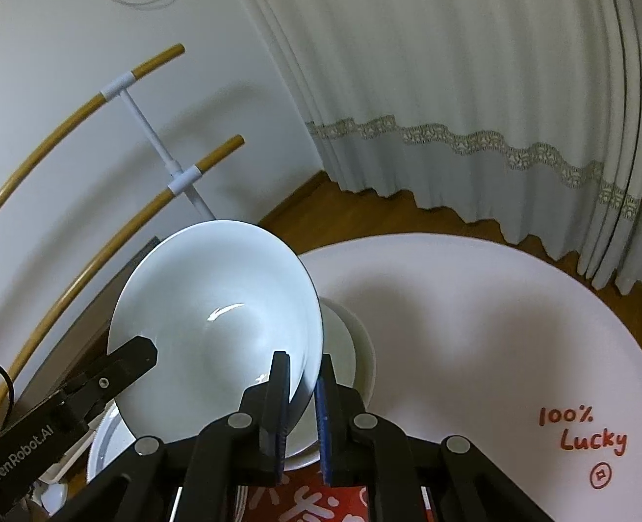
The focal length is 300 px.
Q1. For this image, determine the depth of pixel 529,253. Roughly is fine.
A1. 94 cm

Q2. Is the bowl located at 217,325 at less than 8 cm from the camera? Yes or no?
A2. no

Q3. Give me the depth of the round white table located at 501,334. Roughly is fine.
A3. 20 cm

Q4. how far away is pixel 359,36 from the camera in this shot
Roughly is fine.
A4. 85 cm

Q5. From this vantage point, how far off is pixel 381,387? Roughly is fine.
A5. 21 cm

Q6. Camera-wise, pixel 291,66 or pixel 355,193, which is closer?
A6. pixel 291,66

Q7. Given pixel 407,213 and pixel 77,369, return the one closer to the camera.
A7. pixel 77,369

